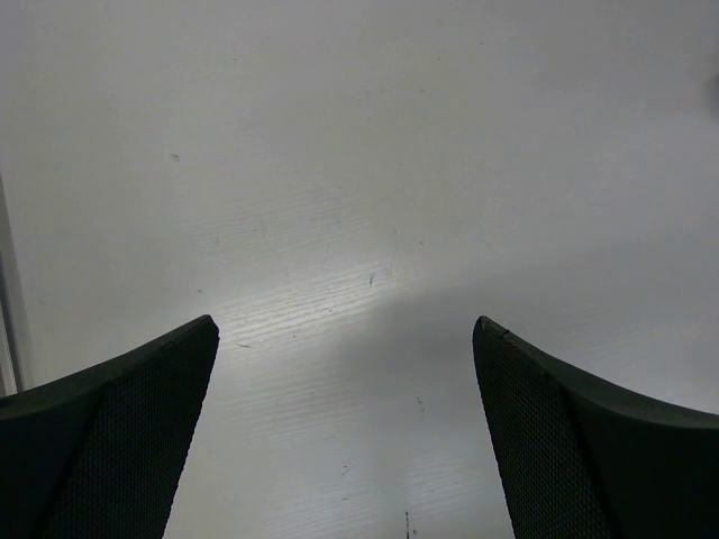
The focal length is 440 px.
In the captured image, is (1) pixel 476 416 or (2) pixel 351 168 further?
(2) pixel 351 168

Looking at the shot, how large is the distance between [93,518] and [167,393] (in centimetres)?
3.3

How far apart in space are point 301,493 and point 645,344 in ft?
0.958

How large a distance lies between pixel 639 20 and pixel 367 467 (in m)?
0.427

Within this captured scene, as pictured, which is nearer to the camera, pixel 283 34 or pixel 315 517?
pixel 315 517

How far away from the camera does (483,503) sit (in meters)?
0.336

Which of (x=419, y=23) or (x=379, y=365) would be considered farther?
(x=419, y=23)

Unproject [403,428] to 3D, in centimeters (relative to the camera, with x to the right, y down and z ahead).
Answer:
(3.5, 12.1, 34.4)

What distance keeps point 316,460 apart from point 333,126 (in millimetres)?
272

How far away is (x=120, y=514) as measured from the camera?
9.0 cm

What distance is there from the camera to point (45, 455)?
6.9cm

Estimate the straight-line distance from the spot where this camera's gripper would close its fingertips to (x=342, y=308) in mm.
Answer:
206

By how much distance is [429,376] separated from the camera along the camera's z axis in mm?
346

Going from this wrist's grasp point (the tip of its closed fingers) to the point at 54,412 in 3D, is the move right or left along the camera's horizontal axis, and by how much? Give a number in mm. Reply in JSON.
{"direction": "left", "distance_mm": 44}

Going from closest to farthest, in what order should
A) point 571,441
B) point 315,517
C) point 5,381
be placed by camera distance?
point 571,441 → point 315,517 → point 5,381

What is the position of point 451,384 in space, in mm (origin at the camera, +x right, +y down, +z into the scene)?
(72, 87, 345)

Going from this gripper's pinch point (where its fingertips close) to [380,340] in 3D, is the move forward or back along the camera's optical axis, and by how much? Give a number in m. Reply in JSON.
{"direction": "forward", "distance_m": 0.202}

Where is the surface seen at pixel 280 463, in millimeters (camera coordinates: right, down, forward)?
(-63, 150, 347)

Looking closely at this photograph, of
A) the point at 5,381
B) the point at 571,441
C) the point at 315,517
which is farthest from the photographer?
the point at 5,381

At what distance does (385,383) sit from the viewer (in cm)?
34.8

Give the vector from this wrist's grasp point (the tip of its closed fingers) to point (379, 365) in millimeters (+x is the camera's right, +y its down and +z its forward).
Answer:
(22, 56, 200)

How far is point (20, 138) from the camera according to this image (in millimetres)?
385

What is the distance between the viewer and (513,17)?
369mm

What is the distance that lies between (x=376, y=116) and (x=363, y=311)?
0.163 meters

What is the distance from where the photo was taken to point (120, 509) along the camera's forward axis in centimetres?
9.0

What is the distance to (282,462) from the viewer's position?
0.347 m

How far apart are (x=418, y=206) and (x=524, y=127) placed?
109 mm
